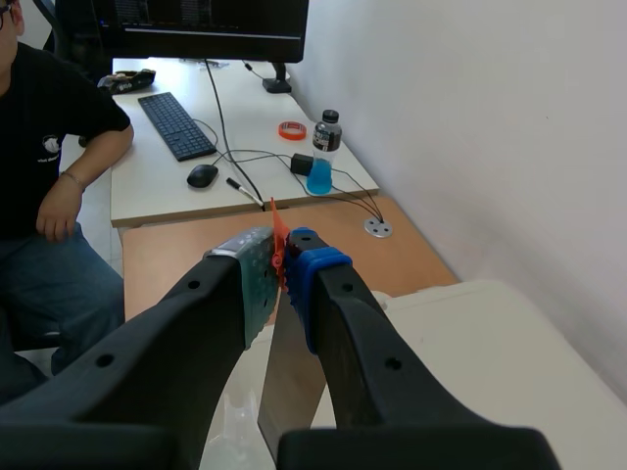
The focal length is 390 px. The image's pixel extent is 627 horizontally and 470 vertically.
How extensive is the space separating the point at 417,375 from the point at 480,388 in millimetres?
447

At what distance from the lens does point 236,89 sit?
1.428 meters

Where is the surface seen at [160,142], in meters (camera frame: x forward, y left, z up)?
(1.102, 0.460, 0.262)

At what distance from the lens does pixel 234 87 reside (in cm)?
143.9

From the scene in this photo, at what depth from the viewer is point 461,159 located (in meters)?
0.814

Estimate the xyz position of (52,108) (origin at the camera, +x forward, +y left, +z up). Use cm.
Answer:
(84.3, 59.6, 27.8)

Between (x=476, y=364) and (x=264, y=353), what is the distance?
0.850 ft

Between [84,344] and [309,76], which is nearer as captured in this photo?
[84,344]

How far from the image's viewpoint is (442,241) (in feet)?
2.994

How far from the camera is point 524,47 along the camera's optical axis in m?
0.644

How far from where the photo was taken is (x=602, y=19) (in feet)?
1.745

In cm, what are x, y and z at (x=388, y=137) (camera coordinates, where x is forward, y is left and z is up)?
(104.7, -18.8, 26.1)

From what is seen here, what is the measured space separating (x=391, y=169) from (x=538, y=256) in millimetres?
477

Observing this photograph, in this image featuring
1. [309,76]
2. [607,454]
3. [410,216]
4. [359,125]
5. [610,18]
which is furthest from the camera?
[309,76]

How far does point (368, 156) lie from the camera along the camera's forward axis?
1155 millimetres

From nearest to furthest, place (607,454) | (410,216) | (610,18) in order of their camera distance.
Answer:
(607,454), (610,18), (410,216)

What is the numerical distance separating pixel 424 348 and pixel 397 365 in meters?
0.441

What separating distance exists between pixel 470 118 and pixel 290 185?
474 mm

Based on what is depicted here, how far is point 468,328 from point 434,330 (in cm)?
4.9

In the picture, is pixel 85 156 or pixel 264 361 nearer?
pixel 264 361

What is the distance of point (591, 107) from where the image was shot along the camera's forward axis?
562mm

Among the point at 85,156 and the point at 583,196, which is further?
the point at 85,156

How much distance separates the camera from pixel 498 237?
0.761 m
